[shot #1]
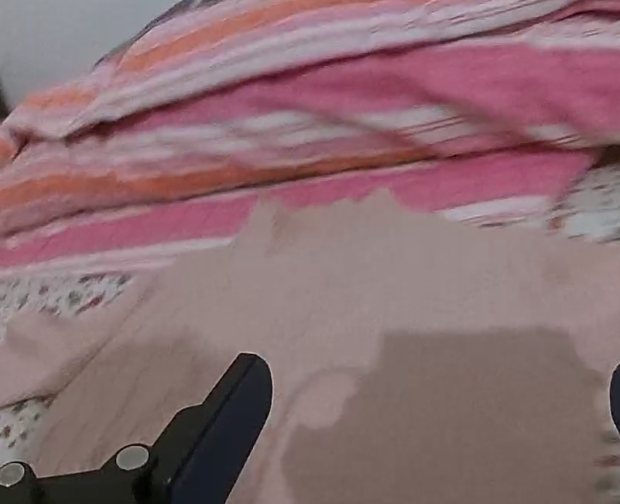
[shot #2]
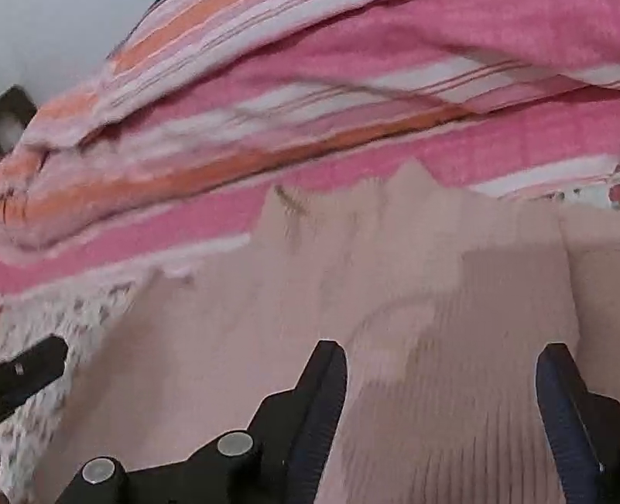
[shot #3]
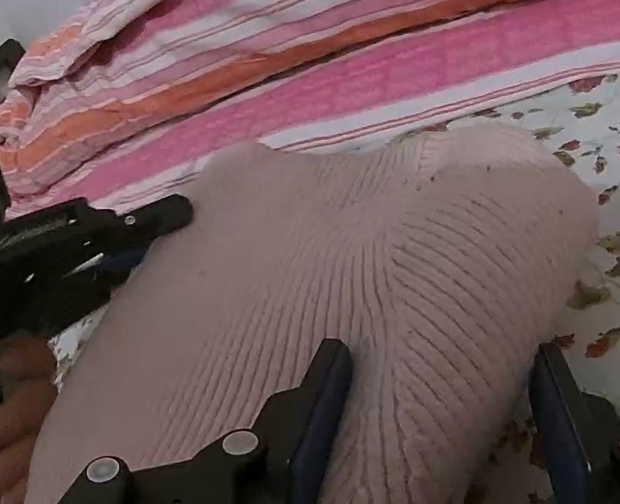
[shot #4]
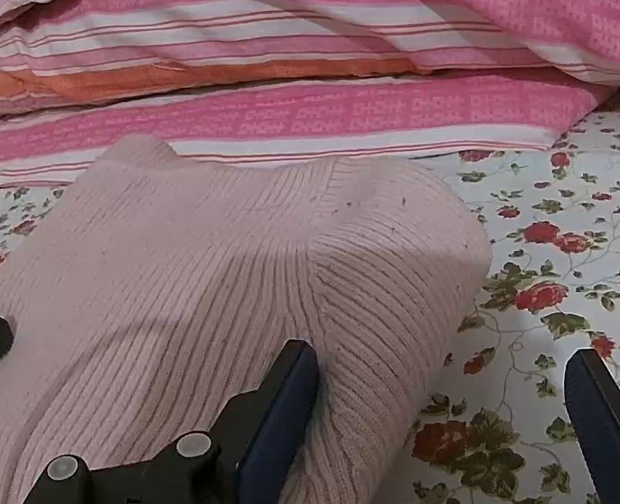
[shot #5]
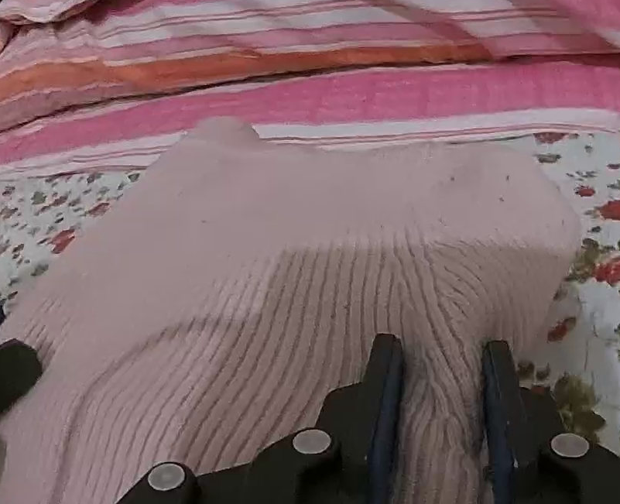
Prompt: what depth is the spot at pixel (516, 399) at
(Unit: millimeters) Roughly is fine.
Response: roughly 87 mm

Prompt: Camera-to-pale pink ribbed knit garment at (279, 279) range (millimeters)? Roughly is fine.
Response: roughly 155 mm

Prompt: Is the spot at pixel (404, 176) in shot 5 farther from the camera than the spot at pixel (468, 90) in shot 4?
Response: no

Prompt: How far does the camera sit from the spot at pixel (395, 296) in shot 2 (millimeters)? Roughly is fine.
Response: roughly 248 mm

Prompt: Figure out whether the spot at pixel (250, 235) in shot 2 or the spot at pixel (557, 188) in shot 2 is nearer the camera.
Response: the spot at pixel (557, 188) in shot 2

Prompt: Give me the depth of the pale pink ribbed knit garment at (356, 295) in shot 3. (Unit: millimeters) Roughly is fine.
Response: roughly 138 mm

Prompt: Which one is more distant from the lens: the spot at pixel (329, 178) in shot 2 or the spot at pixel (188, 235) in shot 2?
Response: the spot at pixel (188, 235) in shot 2

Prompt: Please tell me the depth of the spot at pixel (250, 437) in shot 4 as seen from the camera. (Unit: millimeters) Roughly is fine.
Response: roughly 83 mm

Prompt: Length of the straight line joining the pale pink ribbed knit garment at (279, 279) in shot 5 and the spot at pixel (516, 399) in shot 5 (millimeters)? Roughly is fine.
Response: roughly 87 mm

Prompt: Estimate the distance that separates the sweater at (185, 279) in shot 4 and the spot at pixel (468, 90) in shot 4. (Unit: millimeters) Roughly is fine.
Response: roughly 238 mm

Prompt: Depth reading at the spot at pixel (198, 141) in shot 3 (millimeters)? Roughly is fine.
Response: roughly 421 mm

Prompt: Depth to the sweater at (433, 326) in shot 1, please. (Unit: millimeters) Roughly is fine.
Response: roughly 268 mm

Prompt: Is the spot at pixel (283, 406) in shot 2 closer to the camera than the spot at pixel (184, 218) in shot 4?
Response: yes

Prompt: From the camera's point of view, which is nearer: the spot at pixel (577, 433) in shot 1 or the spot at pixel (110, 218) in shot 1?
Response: the spot at pixel (577, 433) in shot 1

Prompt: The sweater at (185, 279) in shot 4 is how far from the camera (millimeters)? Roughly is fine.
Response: roughly 158 mm

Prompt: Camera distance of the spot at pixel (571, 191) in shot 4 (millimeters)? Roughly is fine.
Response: roughly 227 mm

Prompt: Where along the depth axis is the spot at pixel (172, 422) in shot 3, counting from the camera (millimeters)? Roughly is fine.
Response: roughly 150 mm

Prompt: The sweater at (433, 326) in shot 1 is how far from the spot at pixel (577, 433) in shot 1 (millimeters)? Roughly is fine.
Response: roughly 108 mm

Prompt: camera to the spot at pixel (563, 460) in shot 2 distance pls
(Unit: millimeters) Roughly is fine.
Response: roughly 80 mm

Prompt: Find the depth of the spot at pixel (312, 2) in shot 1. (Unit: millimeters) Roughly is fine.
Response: roughly 412 mm

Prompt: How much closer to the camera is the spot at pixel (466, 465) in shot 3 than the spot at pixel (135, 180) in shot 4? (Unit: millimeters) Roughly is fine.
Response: 156 mm

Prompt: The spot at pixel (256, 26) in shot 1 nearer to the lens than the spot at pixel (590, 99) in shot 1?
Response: no

